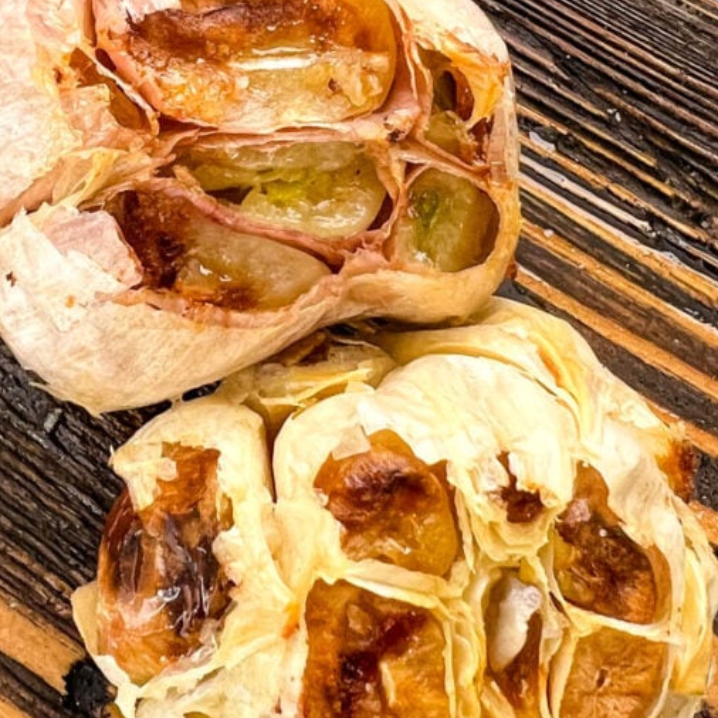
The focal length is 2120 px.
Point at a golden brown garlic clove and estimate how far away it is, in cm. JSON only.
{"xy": [378, 688], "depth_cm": 19.4}
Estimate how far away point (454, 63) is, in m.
0.202
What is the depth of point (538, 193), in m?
0.242
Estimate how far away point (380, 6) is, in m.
0.197
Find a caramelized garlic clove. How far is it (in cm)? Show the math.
Position in the image: (246, 37)
Endpoints: (94, 13), (396, 63)
Apparent size = √((396 - 94)² + (63 - 13)²) = 306 px
Physical size ≈ 2.8 cm
Distance = focal length × physical size / apparent size = 2120 × 2.8 / 306 = 19.4 cm
